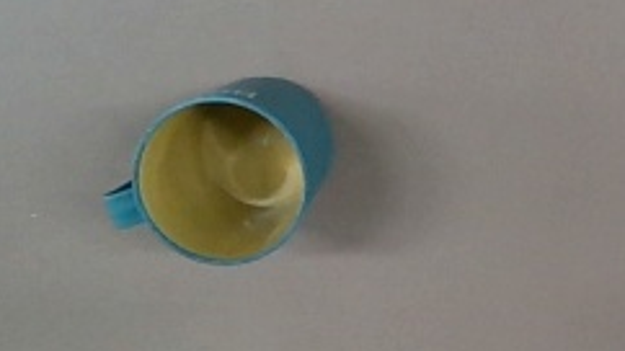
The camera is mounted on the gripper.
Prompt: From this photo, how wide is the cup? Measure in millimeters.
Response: Looks like 96 millimeters.

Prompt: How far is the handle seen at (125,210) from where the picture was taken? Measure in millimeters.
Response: 518 millimeters.

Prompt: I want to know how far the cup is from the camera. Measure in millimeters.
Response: Approximately 563 millimeters.

